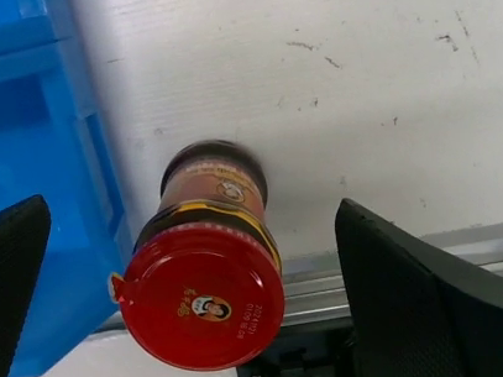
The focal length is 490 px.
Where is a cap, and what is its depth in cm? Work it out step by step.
Location: (202, 299)
Edges: (148, 243), (258, 352)
Apparent size = √((258 − 148)² + (352 − 243)²) = 155 px
True size ≈ 6.2 cm
Depth = focal length × true size ÷ apparent size = 490 × 6.2 ÷ 155 = 19.6 cm
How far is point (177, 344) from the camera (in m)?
0.193
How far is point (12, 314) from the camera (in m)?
0.124
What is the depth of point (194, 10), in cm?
28.6
